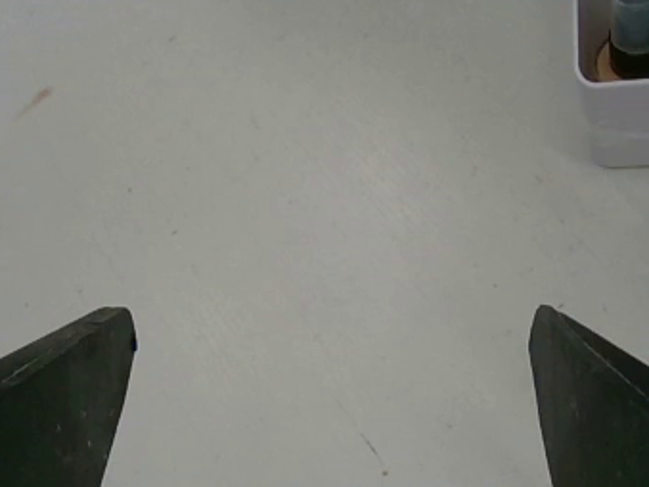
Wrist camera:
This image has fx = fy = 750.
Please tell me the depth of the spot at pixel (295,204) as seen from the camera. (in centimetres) About 40.8 centimetres.
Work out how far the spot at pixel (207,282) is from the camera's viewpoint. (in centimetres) About 40.9 centimetres.
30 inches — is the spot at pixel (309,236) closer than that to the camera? Yes.
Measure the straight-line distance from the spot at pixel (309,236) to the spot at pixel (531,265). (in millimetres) About 117 millimetres.
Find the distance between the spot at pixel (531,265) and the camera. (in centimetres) About 34.4 centimetres.
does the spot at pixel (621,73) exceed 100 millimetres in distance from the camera Yes.
